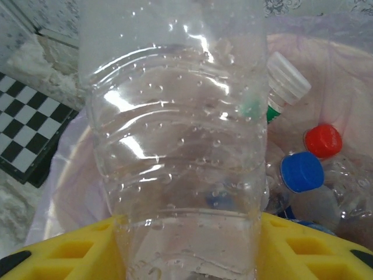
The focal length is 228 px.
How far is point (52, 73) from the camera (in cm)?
60.5
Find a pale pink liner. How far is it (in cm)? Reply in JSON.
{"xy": [350, 87], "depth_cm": 17.2}
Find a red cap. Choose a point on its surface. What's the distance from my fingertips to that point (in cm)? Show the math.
Where the fingertips would meet: at (189, 226), depth ≈ 9.3 cm
Red cap: at (323, 140), depth ≈ 20.5 cm
Forward = object depth - fingertip depth = 20.5 - 9.3 = 11.2 cm
Right of the fingertips ≈ 12.2 cm
Down from the fingertips ≈ -3.5 cm
Straight-line distance = sqrt(forward^2 + right^2 + down^2) = sqrt(11.2^2 + 12.2^2 + (-3.5)^2) = 16.9 cm
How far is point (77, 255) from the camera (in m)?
0.07
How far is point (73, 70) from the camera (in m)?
0.60
